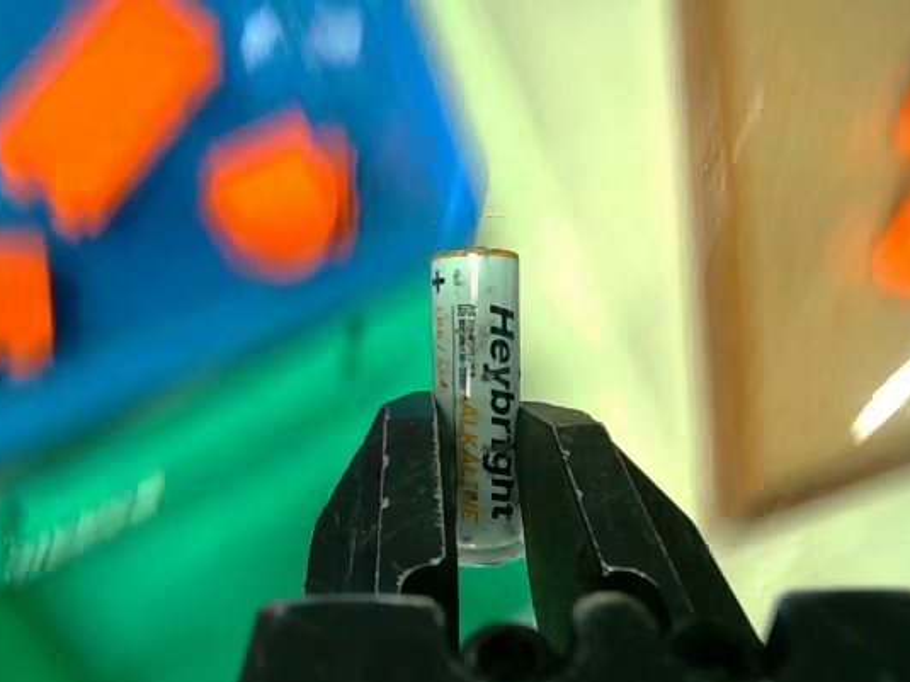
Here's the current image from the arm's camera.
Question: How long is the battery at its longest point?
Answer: 0.049 m

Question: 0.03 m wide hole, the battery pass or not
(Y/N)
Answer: Y

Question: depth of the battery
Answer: 0.103 m

